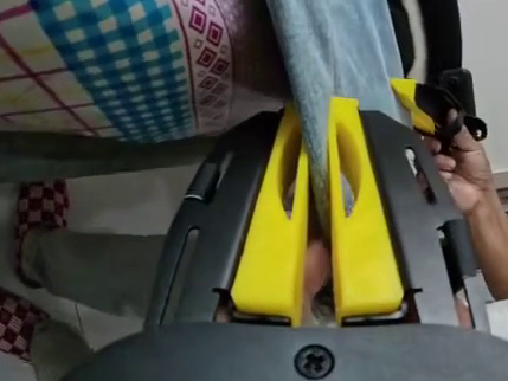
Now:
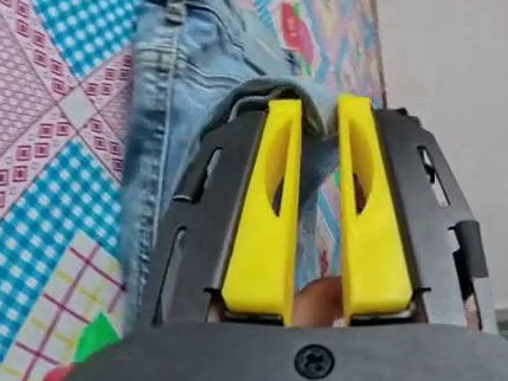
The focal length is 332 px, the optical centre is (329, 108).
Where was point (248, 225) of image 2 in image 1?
moved
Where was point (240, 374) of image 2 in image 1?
on the gripper
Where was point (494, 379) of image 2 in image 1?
on the gripper
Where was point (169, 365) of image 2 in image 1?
on the gripper
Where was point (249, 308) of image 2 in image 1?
on the gripper
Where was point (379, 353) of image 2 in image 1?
on the gripper
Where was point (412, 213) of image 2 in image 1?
moved
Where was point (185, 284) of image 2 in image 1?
on the gripper
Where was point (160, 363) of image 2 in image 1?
on the gripper
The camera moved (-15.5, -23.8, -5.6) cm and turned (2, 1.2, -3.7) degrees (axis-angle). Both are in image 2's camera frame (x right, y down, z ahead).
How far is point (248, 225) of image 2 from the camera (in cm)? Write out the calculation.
Match in image 1: it moved, so can't triangulate
Estimated depth ~ 7.7 cm
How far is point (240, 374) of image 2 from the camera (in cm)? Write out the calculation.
Match in image 1: it moves with the camera, so can't triangulate
Estimated depth ~ 4.3 cm
